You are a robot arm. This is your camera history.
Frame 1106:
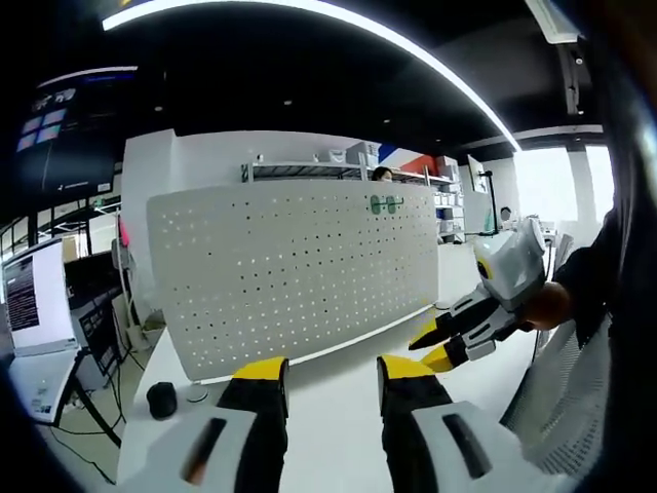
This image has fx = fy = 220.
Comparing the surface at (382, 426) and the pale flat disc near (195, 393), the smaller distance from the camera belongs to the surface at (382, 426).
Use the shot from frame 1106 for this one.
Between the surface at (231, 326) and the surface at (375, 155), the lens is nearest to the surface at (231, 326).
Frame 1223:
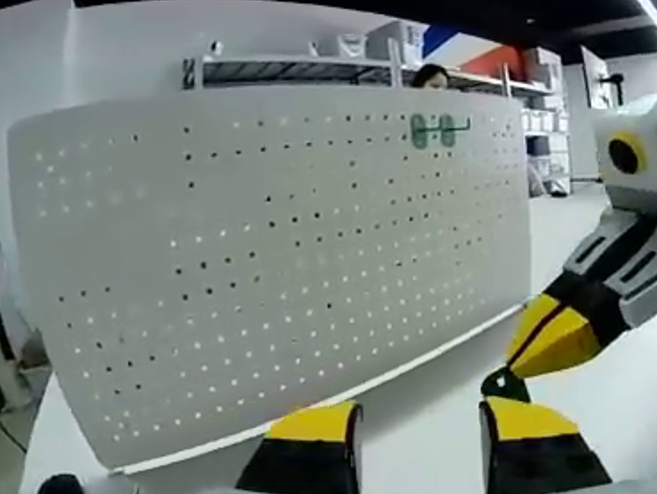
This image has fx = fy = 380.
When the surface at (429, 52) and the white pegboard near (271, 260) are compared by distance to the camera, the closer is the white pegboard near (271, 260).
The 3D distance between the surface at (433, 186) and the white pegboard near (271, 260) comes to 9 inches.
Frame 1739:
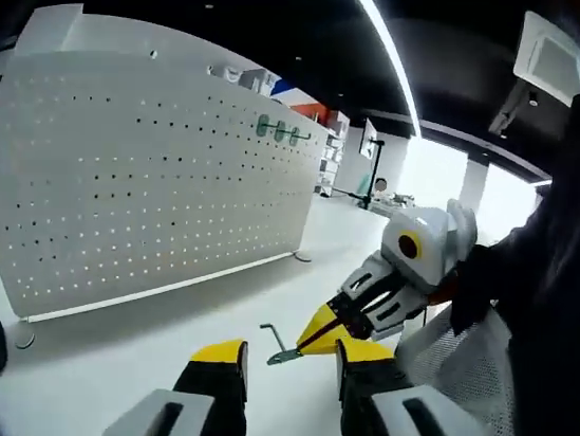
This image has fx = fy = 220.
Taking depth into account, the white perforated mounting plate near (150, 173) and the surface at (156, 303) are 8 inches apart.
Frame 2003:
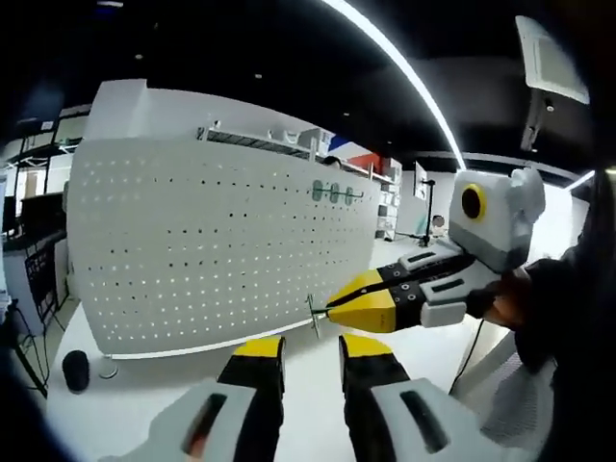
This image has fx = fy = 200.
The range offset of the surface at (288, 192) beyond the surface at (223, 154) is 4 inches.
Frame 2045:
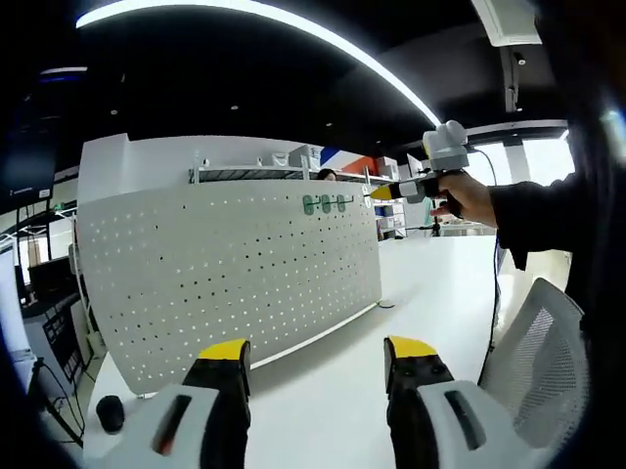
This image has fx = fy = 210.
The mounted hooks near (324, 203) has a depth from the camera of 19 inches.
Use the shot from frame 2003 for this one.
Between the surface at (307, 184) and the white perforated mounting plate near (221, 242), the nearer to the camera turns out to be the white perforated mounting plate near (221, 242).
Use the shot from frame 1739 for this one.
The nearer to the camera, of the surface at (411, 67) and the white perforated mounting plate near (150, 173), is the white perforated mounting plate near (150, 173).
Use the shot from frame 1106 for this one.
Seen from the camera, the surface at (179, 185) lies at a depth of 85 inches.
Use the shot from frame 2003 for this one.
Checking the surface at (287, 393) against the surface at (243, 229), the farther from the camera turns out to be the surface at (243, 229).
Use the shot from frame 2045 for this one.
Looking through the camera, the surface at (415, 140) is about 161 inches away.
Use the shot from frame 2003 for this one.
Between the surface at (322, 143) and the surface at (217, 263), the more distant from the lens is the surface at (322, 143).
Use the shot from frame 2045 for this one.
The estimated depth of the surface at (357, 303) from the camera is 22 inches.
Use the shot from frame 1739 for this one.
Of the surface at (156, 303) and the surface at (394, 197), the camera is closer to the surface at (156, 303).
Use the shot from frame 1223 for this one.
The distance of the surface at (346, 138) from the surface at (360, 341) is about 9 inches.
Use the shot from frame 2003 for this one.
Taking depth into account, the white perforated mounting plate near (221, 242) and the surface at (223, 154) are 6 inches apart.
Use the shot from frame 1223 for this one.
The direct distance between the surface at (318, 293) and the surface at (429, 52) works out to 166 inches.
